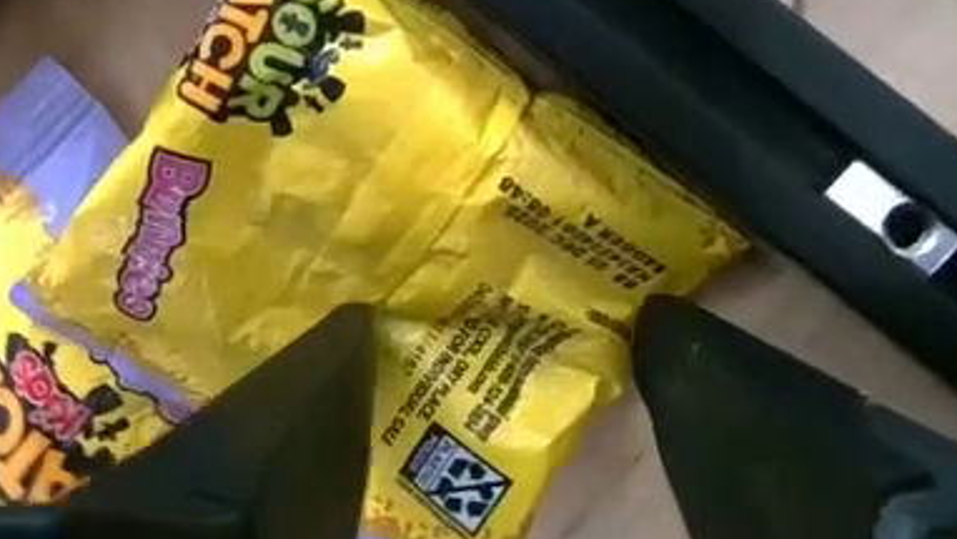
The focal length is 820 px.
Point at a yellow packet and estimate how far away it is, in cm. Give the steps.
Position in the image: (266, 209)
Edges: (167, 89), (425, 249)
Size in the image = sqrt((425 - 167)^2 + (249 - 89)^2) = 304 px
Actual size ≈ 3.7 cm
Distance from the camera = focal length * actual size / size in the image = 820 * 3.7 / 304 = 10.0 cm
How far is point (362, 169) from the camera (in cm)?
9.5
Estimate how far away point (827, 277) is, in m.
0.090
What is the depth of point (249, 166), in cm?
9.9
